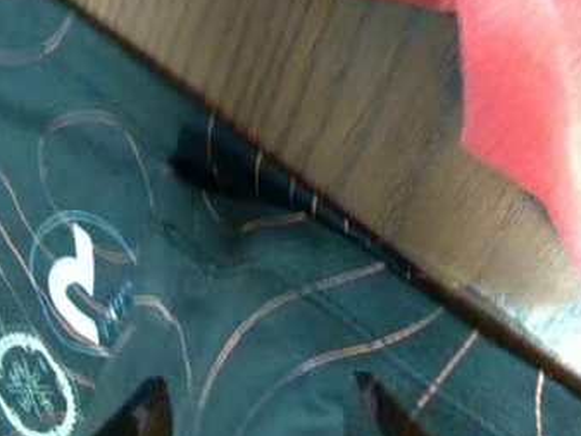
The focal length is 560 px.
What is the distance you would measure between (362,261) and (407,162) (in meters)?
0.025

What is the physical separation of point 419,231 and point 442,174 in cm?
1.4

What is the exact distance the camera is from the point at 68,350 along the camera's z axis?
17.7cm

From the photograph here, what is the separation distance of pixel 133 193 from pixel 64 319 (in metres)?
0.053

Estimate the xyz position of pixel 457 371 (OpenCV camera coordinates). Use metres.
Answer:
(0.038, 0.035, 0.130)

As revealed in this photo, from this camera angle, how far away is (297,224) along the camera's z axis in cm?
13.8

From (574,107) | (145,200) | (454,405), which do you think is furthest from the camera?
(145,200)

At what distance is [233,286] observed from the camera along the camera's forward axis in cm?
14.8

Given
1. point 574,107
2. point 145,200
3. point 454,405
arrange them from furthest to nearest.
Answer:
point 145,200
point 454,405
point 574,107

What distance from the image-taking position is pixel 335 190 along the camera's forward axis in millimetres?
133

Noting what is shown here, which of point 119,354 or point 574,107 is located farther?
point 119,354

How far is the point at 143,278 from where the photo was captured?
0.159 meters

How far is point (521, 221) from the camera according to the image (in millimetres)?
119

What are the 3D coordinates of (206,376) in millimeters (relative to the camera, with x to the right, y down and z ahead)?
(-24, 45, 157)

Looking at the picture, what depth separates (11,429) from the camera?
197 millimetres

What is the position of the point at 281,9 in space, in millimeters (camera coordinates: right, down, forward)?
(-2, -48, 129)

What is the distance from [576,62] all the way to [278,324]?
0.291ft

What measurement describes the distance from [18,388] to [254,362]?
3.85 inches

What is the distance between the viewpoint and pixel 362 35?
0.123 metres

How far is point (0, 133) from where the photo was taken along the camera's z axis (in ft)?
0.556

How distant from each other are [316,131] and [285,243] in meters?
0.029

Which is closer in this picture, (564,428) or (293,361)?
(564,428)

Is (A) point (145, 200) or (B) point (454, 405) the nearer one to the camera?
(B) point (454, 405)
